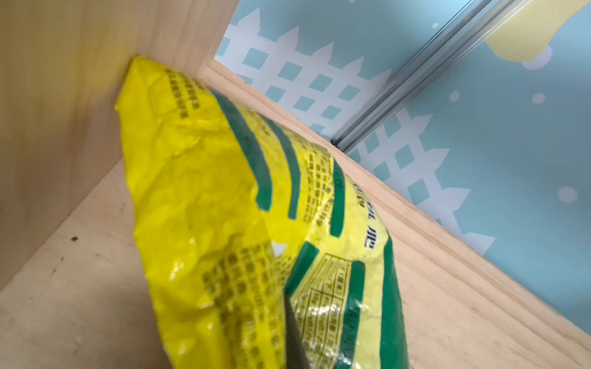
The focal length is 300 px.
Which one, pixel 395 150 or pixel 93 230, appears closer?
pixel 93 230

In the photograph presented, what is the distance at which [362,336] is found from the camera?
0.363 ft

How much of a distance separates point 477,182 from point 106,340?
0.447 m

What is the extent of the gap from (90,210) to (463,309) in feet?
0.716

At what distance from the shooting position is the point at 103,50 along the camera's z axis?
0.061 metres

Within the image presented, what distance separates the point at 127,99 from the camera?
73 mm

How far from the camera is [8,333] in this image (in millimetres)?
82

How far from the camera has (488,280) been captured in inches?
9.57

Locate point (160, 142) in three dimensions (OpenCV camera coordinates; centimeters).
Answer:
(-3.2, -0.9, 6.8)

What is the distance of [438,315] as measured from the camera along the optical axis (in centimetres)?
19.5

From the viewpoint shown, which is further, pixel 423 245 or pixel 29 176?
pixel 423 245

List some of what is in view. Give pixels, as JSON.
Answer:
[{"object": "yellow-green fertilizer bag", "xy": [235, 216]}]

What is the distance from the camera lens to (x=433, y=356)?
0.178 m

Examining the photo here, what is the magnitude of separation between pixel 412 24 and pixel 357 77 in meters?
0.105

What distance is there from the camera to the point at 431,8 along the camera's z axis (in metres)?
0.414

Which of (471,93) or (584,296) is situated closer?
(584,296)

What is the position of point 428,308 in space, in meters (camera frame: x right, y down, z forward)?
(0.075, 0.066, 0.193)

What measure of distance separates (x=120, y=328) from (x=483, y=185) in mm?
440
